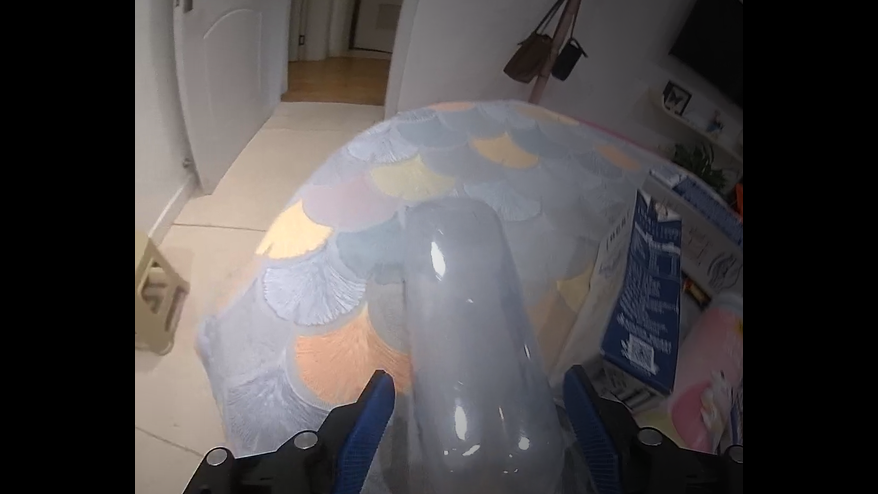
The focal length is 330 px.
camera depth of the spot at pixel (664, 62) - 1249 millimetres
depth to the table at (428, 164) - 232 millimetres
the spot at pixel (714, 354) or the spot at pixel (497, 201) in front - The spot at pixel (714, 354)
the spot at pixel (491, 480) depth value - 90 millimetres
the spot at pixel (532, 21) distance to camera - 1245 millimetres
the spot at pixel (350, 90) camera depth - 1979 millimetres
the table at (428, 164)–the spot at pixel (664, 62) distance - 1840 millimetres
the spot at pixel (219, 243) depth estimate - 1009 millimetres
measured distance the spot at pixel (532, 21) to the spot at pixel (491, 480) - 1691 millimetres
